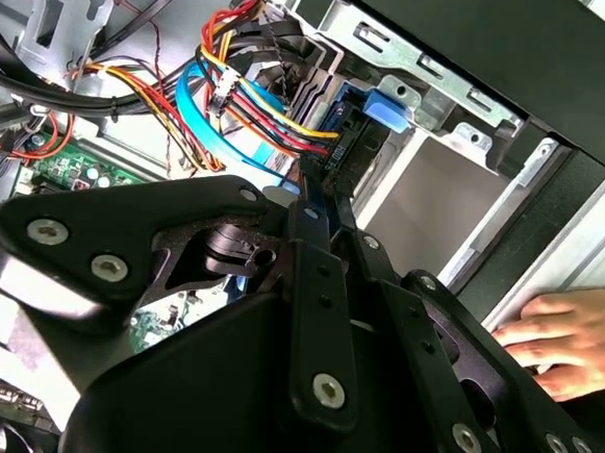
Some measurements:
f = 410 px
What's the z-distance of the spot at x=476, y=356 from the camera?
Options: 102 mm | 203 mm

102 mm

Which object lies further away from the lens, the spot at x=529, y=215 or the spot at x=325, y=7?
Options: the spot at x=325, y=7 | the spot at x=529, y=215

the spot at x=529, y=215

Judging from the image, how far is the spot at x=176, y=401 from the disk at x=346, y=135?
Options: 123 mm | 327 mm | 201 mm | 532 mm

123 mm

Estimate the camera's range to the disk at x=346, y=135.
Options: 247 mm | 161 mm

161 mm

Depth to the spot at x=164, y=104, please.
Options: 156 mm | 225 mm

225 mm

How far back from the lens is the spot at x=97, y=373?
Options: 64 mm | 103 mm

64 mm

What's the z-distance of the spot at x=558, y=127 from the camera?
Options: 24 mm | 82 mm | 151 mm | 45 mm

151 mm

